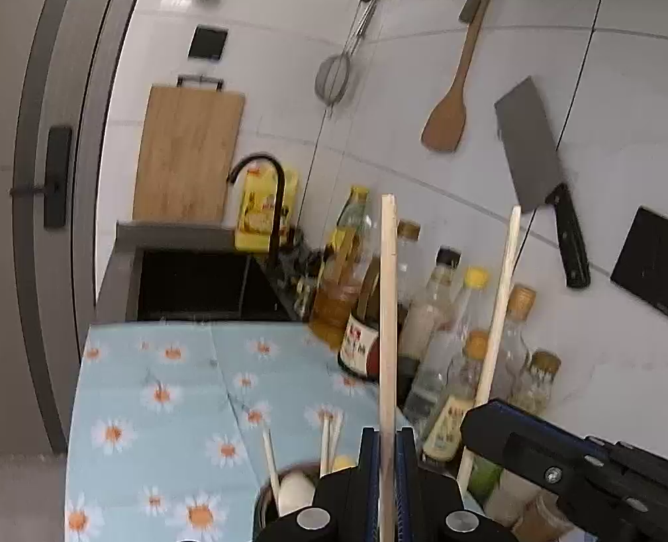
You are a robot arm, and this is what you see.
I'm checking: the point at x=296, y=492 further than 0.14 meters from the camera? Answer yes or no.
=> Yes.
